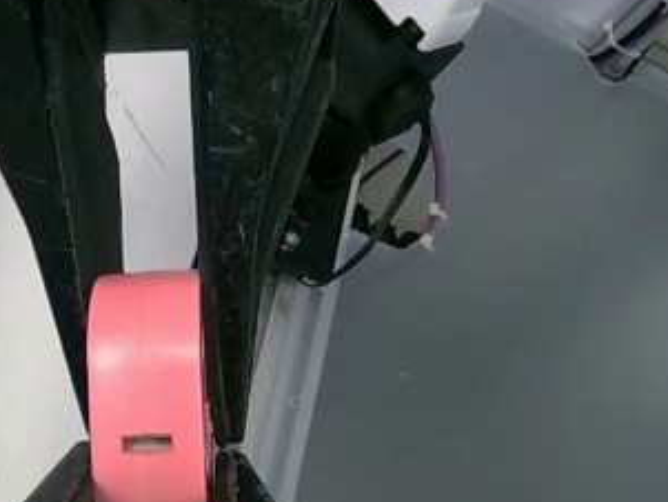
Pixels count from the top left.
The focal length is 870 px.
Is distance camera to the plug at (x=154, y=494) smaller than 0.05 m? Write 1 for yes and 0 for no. 0
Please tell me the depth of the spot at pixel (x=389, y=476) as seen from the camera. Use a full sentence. Along the camera's viewing axis, the spot at pixel (x=389, y=476) is 52.8 cm out.
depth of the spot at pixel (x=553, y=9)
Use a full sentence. The estimated depth of the spot at pixel (x=553, y=9) from the camera is 84.5 cm.
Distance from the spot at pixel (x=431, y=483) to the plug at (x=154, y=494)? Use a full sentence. In the real scene, the plug at (x=154, y=494) and the spot at pixel (x=431, y=483) are separated by 44.0 cm, point to point.
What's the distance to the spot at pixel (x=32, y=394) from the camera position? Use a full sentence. In camera coordinates, the spot at pixel (x=32, y=394) has a depth of 44.7 cm.
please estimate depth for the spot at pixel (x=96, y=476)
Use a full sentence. The depth of the spot at pixel (x=96, y=476) is 12.1 cm.
